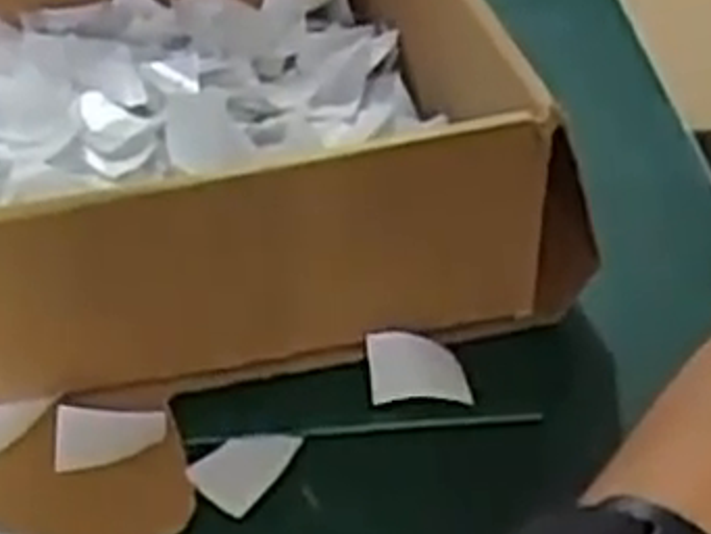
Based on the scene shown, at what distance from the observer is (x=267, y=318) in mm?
405

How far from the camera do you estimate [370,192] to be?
386 millimetres

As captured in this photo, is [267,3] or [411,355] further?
[267,3]

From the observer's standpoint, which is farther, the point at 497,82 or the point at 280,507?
the point at 497,82

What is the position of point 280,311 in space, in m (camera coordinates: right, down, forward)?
(-0.021, 0.013, 0.405)

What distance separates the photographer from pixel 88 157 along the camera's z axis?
1.462ft

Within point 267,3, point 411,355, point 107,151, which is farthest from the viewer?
point 267,3

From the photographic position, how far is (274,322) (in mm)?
408

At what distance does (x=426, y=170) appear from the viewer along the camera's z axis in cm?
38.8

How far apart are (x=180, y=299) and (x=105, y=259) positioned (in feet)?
0.089

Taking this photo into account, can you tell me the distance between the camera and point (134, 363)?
0.404 metres

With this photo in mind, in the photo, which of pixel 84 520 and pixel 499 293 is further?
pixel 499 293

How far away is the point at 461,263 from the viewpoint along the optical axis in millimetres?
412

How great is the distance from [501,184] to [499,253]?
0.025 meters

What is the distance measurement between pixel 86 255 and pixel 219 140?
10.6cm

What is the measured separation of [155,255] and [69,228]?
0.025 meters

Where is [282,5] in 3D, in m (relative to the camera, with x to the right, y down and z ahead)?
(-0.028, -0.100, 0.551)

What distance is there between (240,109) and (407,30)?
6.6 cm

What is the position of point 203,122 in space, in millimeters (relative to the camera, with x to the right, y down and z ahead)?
(-49, -47, 462)

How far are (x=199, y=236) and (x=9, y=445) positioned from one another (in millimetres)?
77

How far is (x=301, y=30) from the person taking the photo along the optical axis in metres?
0.544

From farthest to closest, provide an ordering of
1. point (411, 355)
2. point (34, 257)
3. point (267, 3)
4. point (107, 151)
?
point (267, 3) > point (107, 151) > point (411, 355) > point (34, 257)

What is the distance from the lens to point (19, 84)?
0.469m
